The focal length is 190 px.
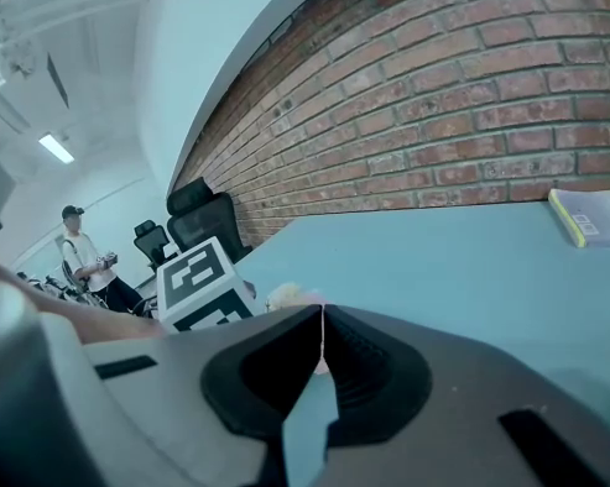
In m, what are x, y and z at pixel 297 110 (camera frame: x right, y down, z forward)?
(-0.034, -0.447, 0.538)

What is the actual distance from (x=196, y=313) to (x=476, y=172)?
0.552 metres

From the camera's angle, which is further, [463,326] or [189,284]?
[463,326]

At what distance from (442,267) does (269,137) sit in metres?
0.761

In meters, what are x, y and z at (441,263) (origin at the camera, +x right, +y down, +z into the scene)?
(0.239, 0.043, 0.284)

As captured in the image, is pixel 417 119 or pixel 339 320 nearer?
pixel 339 320

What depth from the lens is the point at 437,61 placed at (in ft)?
0.731

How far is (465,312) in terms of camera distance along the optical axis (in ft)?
0.641

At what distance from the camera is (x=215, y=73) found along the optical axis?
495mm

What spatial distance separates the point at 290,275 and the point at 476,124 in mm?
568

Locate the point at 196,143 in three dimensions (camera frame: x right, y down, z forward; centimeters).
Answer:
(-87.8, -74.9, 125.0)

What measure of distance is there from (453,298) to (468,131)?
36.1cm

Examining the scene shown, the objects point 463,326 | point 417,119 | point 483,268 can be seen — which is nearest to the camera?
point 463,326

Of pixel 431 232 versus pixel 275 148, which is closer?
pixel 431 232

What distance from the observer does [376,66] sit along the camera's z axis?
1.018 ft

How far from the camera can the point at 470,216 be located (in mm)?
332

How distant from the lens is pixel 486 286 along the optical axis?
0.201m

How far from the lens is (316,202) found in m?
0.741

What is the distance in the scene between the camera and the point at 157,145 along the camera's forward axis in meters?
1.730

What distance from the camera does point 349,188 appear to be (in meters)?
0.593

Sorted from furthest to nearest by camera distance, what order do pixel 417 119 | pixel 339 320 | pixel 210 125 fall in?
1. pixel 210 125
2. pixel 417 119
3. pixel 339 320

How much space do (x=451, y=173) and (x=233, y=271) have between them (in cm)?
50.1

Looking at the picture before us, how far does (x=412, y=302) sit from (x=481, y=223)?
25.2cm
